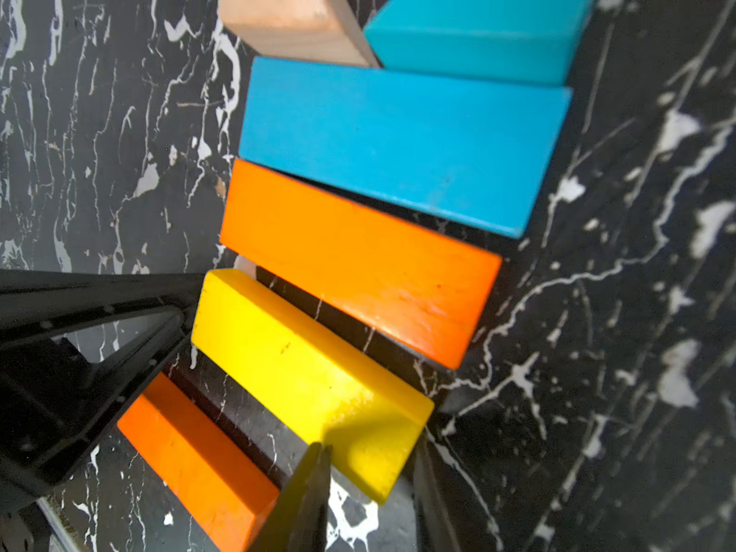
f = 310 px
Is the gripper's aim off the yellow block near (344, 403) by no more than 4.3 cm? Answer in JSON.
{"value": true}
